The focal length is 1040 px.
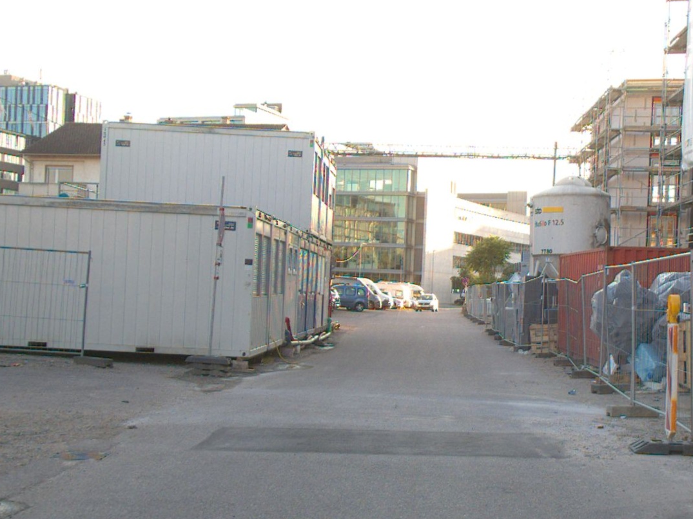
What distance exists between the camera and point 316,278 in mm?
32234

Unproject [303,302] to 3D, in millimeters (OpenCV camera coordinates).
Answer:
(-1155, 1150, 28983)

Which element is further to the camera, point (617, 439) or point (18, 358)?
point (18, 358)

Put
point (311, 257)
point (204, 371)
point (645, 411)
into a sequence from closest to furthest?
point (645, 411)
point (204, 371)
point (311, 257)

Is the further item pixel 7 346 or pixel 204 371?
pixel 7 346

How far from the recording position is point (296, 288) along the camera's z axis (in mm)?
27354

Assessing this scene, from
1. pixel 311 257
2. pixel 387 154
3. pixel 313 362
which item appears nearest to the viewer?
pixel 313 362

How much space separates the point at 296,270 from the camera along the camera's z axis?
88.9 ft

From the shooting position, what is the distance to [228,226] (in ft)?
67.1

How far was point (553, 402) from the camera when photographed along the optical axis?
15700 mm

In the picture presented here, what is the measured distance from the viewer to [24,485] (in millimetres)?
8246

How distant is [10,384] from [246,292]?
229 inches

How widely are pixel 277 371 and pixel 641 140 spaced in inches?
1502

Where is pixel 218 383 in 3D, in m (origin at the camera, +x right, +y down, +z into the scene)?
(-2.17, 2.03, 18.11)

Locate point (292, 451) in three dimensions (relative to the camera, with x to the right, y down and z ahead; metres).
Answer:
(-0.52, 1.78, 10.22)

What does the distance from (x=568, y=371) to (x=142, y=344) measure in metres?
8.89

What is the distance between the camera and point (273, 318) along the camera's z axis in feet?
75.0

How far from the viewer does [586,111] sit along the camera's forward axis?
61050 millimetres

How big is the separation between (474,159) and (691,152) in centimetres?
790

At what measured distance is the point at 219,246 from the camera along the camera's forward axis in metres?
19.6

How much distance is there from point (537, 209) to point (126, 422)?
22166 mm

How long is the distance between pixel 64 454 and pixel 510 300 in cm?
2451

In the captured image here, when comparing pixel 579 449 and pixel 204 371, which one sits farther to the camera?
pixel 204 371
